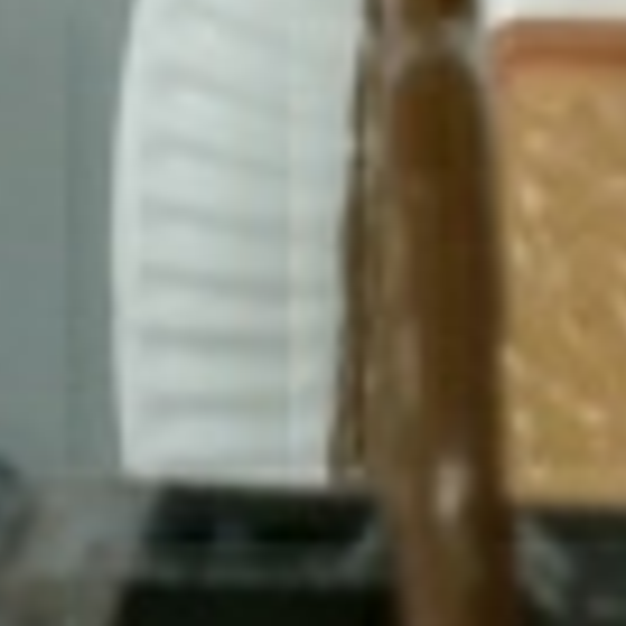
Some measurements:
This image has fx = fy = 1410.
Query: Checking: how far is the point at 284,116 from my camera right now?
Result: The range from the camera to the point at 284,116 is 0.181 metres.
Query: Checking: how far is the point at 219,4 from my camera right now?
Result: The range from the camera to the point at 219,4 is 0.180 metres.
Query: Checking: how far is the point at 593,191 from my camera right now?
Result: The range from the camera to the point at 593,191 is 0.143 metres.
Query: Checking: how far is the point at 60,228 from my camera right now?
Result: The range from the camera to the point at 60,228 is 0.241 metres.
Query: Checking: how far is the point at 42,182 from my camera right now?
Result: The range from the camera to the point at 42,182 is 0.242 metres.
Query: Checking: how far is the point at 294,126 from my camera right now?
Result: The range from the camera to the point at 294,126 is 0.181 metres.
